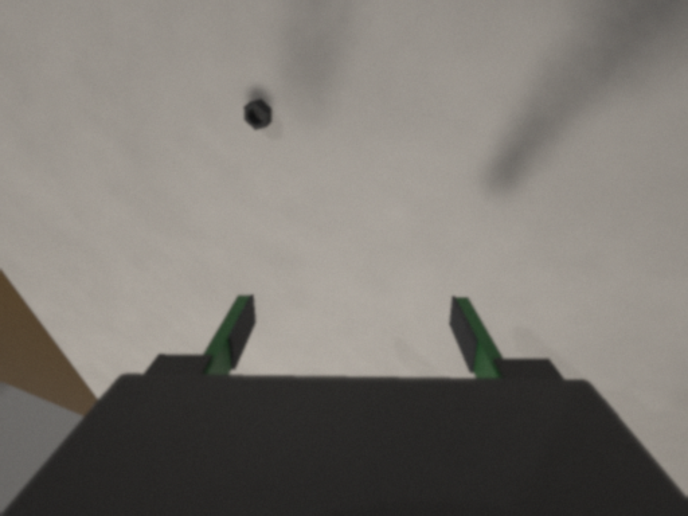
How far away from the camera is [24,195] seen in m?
0.257

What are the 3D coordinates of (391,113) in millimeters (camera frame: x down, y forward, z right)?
(-50, 144, 17)

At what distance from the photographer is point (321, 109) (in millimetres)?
152

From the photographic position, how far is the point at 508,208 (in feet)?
0.503

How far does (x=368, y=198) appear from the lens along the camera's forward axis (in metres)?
0.171

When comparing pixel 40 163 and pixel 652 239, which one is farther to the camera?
pixel 40 163

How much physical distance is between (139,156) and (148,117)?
0.026m

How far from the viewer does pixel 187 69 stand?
0.523 feet

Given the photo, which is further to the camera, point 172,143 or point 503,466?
point 172,143

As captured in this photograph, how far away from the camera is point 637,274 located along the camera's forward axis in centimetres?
15.4

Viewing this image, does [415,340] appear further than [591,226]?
Yes

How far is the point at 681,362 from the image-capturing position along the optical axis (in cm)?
17.3

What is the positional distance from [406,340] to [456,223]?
0.278ft

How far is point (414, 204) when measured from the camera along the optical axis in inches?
6.53

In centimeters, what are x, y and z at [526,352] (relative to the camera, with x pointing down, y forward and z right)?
(4.6, 20.1, 8.8)

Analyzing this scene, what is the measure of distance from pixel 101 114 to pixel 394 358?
0.194 meters

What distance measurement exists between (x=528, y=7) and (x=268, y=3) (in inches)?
3.11
